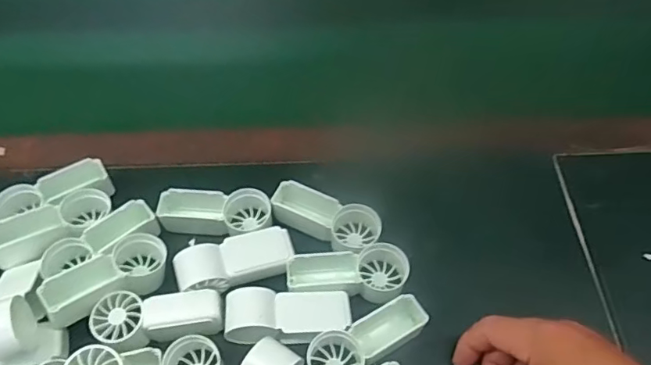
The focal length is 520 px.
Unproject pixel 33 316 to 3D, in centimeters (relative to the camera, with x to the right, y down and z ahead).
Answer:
(-21.2, 9.7, 36.5)

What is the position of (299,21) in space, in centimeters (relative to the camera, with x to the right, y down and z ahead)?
(-3.5, -21.3, 69.0)

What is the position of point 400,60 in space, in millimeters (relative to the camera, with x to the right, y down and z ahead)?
(99, -162, 695)

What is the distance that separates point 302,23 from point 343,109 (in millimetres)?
127

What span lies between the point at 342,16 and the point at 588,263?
43.8 cm

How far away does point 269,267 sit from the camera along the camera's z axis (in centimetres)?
40.5

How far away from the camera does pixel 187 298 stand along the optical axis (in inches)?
15.00

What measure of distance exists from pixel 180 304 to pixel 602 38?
54.7cm

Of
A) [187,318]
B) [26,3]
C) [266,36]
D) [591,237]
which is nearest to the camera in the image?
[187,318]

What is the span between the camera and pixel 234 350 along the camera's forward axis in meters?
0.38

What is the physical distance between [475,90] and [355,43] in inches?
6.64

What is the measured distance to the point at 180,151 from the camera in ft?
1.64

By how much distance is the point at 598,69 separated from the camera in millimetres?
601

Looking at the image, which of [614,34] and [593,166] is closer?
[593,166]

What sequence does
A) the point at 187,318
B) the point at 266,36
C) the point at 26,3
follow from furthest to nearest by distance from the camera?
1. the point at 266,36
2. the point at 26,3
3. the point at 187,318

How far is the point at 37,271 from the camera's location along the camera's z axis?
387 mm

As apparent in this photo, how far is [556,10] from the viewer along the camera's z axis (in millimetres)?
642

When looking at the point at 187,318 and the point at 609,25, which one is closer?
the point at 187,318

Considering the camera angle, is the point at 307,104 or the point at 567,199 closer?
the point at 567,199

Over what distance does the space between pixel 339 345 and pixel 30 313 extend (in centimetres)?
22.7

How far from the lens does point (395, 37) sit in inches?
27.53

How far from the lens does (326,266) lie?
42.6 centimetres

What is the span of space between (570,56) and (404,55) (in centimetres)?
19.8
